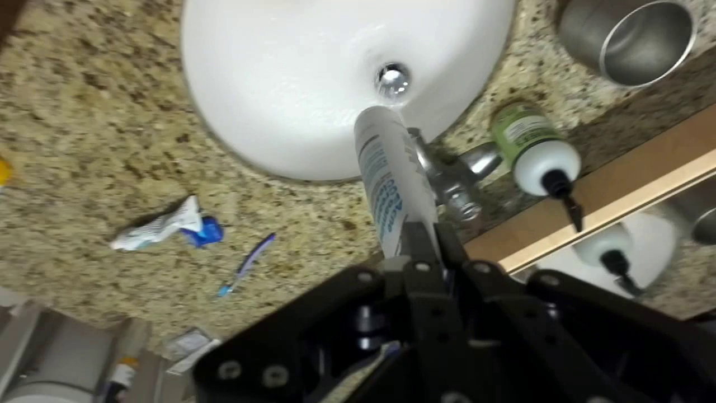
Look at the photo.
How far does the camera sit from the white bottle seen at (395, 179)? 19.9 centimeters
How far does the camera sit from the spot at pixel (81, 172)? 57.6 centimeters
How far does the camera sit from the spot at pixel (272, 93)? 52.3 centimeters
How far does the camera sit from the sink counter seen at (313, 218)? 64.8 centimeters
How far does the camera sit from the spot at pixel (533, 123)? 47.4 centimeters
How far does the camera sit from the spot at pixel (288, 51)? 48.6 centimeters
